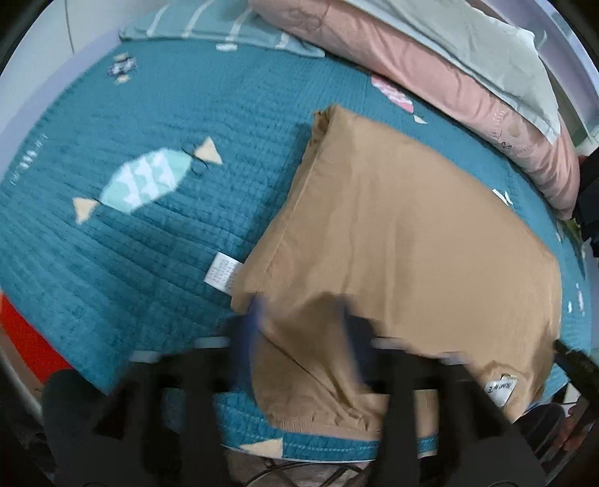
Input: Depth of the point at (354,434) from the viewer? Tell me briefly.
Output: In this image, the depth of the point at (354,434) is roughly 4.3 in.
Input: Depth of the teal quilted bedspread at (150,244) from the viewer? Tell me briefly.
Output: In this image, the depth of the teal quilted bedspread at (150,244) is roughly 6.2 in.
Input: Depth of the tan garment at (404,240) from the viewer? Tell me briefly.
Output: In this image, the depth of the tan garment at (404,240) is roughly 5.7 in.
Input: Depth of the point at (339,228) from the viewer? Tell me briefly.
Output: In this image, the depth of the point at (339,228) is roughly 5.5 in.
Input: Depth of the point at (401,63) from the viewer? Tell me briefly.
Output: In this image, the depth of the point at (401,63) is roughly 11.4 in.
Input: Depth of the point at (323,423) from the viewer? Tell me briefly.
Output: In this image, the depth of the point at (323,423) is roughly 4.3 in.
